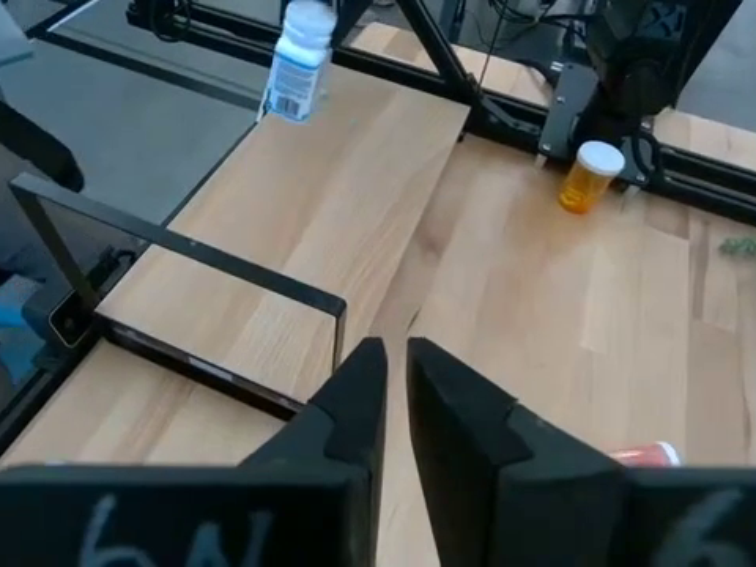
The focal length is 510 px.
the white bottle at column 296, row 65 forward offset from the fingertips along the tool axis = 33.1 cm
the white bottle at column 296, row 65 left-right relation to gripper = left
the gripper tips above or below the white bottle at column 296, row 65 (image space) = below
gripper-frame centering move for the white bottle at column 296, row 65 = left by 5.1 cm; up by 7.3 cm
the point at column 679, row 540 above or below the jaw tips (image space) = below
